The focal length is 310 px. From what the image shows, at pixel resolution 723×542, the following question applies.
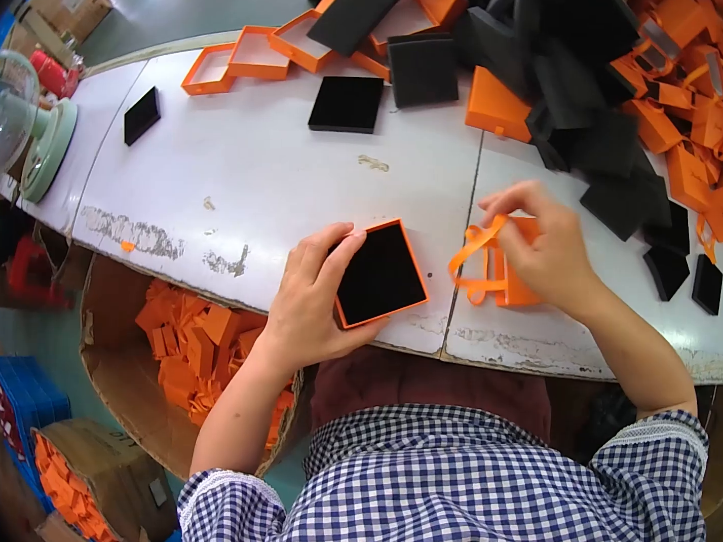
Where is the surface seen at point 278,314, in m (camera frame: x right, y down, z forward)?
(-0.083, 0.043, 0.300)

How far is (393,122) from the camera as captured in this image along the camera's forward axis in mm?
358

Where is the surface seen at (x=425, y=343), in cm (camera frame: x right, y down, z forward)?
(6.7, 7.8, 32.4)

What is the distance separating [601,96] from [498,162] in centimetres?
16.5

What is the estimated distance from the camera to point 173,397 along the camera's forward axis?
0.757 metres

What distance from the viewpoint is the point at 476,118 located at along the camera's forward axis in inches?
12.98

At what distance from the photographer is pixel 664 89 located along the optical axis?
237mm

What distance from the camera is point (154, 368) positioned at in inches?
35.40

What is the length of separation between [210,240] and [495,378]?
42.2 centimetres

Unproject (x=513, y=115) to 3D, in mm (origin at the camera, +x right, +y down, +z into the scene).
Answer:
(180, -193, 315)

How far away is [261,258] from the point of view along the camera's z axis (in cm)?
35.4

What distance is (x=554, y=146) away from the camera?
0.943 ft

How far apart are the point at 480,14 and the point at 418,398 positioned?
0.463 metres

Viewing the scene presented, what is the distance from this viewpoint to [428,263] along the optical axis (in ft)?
1.090

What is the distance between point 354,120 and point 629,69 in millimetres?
446

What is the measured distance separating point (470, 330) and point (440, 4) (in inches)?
16.86

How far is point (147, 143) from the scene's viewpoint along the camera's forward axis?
0.397 meters

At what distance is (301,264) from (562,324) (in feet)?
0.986
